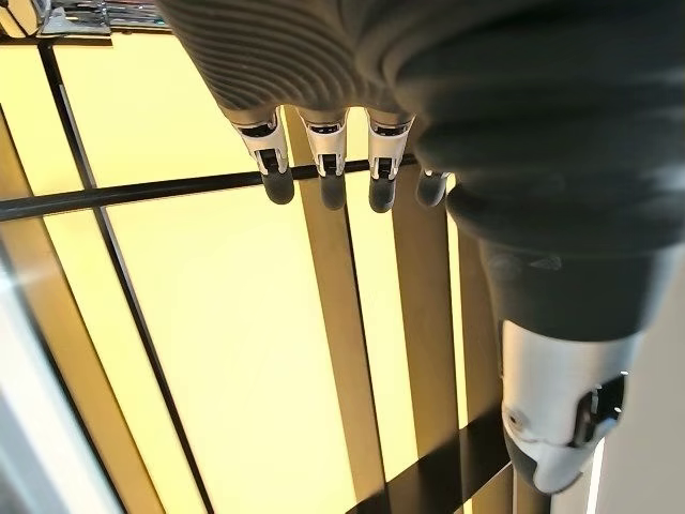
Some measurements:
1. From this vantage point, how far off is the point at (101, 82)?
9.7 inches.
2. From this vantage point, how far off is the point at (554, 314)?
2.2 inches.
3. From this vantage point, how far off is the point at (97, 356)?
11.4 inches.
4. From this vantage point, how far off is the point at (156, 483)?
13.5 inches.
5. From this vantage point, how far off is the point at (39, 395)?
8.3 inches.
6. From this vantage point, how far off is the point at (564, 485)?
2.8 inches.
